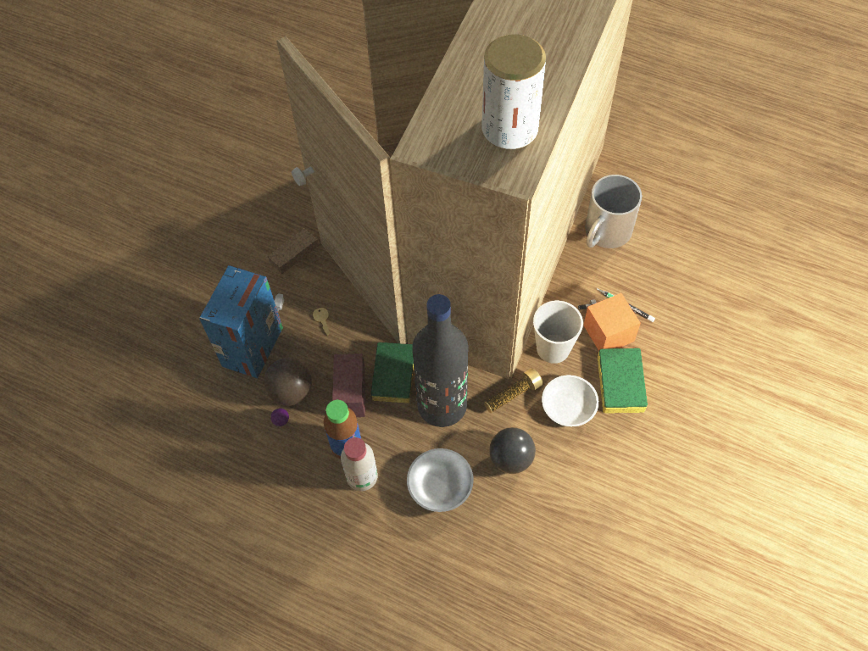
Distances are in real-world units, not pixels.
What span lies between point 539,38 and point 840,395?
2.357 feet

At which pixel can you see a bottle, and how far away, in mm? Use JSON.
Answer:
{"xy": [441, 366], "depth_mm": 1294}

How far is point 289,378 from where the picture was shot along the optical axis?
143.0 centimetres

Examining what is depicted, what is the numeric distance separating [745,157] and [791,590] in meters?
0.75

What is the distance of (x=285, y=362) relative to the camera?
1445 mm

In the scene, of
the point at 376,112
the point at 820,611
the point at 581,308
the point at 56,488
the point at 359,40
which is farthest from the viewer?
the point at 359,40

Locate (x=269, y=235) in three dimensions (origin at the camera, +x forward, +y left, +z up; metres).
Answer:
(1.638, 0.278, 0.152)

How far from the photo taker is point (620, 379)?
1465 millimetres

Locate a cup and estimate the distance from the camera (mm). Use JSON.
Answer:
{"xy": [556, 329], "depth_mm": 1518}

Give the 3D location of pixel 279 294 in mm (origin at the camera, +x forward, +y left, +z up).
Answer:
(1570, 250, 50)

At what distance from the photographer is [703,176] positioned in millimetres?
1678

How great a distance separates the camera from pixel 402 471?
4.690 ft

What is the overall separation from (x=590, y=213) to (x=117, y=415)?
80.7cm

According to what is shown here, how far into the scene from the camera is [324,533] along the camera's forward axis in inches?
54.61

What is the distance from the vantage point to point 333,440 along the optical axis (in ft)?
4.53

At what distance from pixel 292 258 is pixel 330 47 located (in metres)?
0.49

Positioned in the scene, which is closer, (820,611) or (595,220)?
(820,611)

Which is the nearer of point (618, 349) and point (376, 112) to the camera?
point (618, 349)

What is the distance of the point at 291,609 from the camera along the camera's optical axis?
1.34 meters
